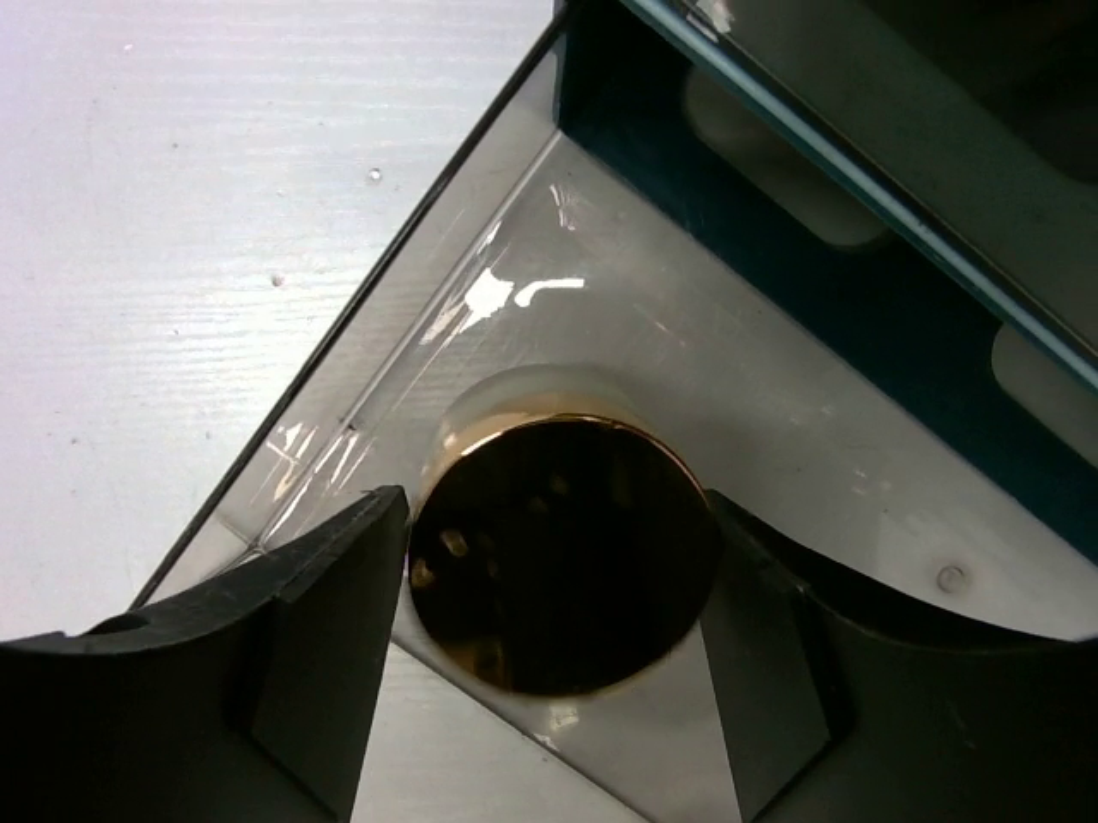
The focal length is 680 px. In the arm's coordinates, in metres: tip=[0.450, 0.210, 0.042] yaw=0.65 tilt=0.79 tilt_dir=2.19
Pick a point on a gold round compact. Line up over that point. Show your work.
Gold round compact: pixel (567, 540)
Spot straight below the gripper: (543, 503)
Offset right in the image ≈ 0.004 m
Offset up in the image ≈ -0.002 m
Image right, in the arm's axes = (cos(yaw), sin(yaw)) = (cos(0.65), sin(0.65)) = (0.796, 0.605)
Image up, in the arm's axes = (-sin(yaw), cos(yaw)) = (-0.605, 0.796)
Move = offset right × image right + offset up × image up = 0.004 × (0.796, 0.605) + (-0.002) × (-0.605, 0.796) = (0.004, 0.001) m
Target = tip + move = (0.450, 0.210) + (0.004, 0.001) = (0.454, 0.211) m
Distance to move = √(0.004² + 0.001²) = 0.004 m
Lined up before the move (within 0.02 m)? 0.004 < 0.02, so yes
